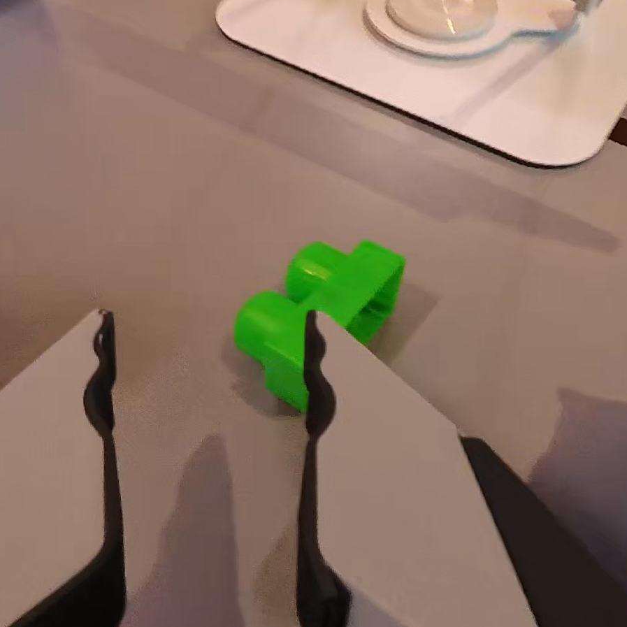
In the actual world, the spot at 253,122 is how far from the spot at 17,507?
About 26.8 cm apart.

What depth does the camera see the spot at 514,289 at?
Close to 26.5 cm.

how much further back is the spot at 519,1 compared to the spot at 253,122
Depth difference is 7.4 cm.

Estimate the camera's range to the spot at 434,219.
It's roughly 28.3 cm from the lens.

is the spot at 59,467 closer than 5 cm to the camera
No

